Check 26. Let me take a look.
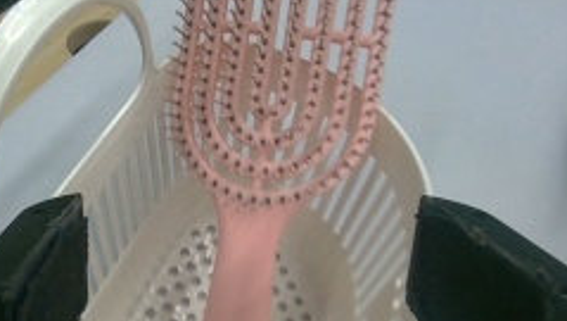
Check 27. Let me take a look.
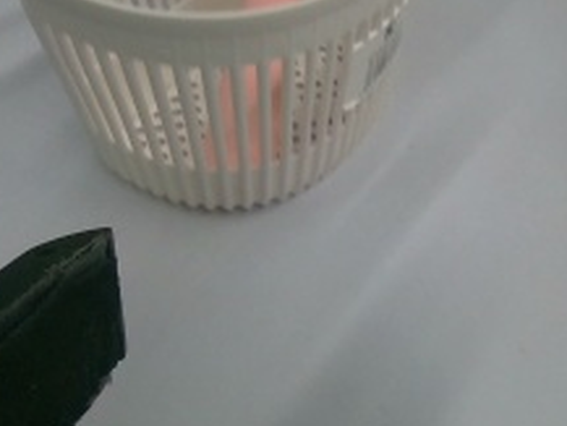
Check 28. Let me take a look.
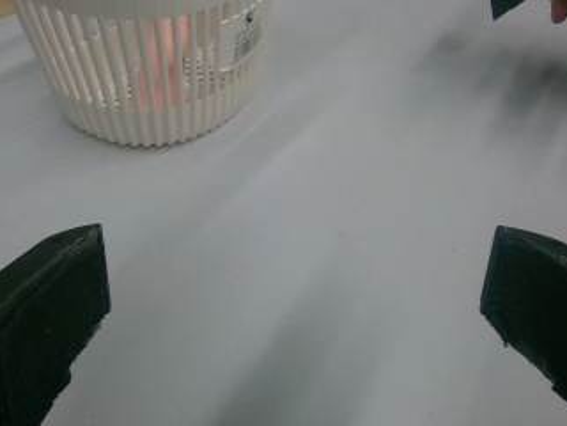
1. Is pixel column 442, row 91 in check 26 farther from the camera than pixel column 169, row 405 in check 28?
yes
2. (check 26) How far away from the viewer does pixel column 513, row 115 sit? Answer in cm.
35.5
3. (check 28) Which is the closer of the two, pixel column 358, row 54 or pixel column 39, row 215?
pixel column 39, row 215
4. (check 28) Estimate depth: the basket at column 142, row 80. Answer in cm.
19.8
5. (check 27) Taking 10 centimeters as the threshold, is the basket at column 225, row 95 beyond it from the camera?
yes
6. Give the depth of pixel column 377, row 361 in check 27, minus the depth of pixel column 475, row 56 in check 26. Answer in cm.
-17.9
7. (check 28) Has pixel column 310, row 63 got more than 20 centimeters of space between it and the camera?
yes
